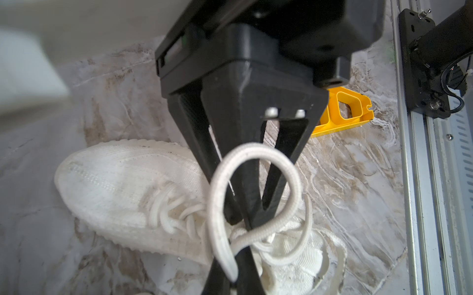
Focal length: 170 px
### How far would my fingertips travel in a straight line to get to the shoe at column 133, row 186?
Estimated at 9.3 centimeters.

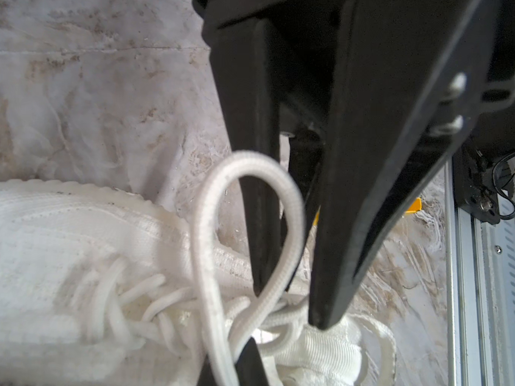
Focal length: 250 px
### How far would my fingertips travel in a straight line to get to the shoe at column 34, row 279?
Estimated at 7.8 centimeters.

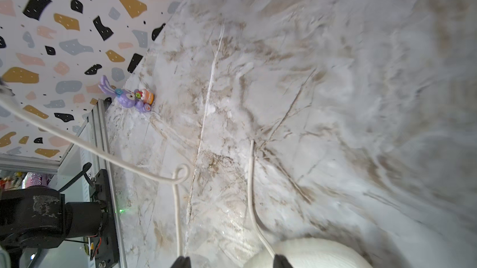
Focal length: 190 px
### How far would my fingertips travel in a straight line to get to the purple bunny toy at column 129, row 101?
Estimated at 35.8 centimeters.

